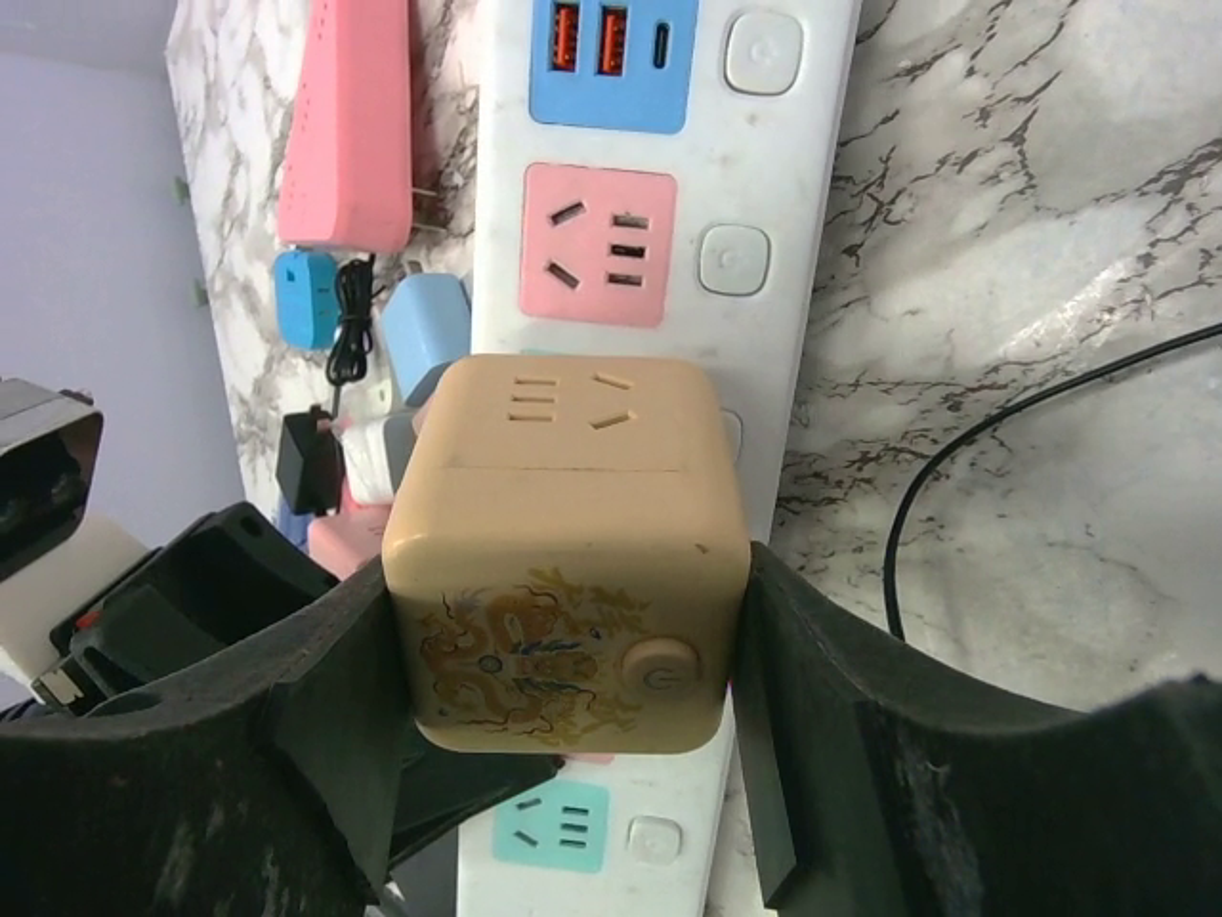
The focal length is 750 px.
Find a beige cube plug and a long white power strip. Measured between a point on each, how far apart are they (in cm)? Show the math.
Beige cube plug: at (566, 545), depth ≈ 10.8 cm
Long white power strip: at (659, 132), depth ≈ 14.2 cm
Gap across the image ≈ 7.6 cm
Depth gap = 14.2 − 10.8 = 3.4 cm
Straight-line distance = √(gap across the image² + depth gap²) = √(7.6² + 3.4²) = 8.3 cm
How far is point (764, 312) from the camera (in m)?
0.154
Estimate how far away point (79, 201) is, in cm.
66.2
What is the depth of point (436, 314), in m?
0.305
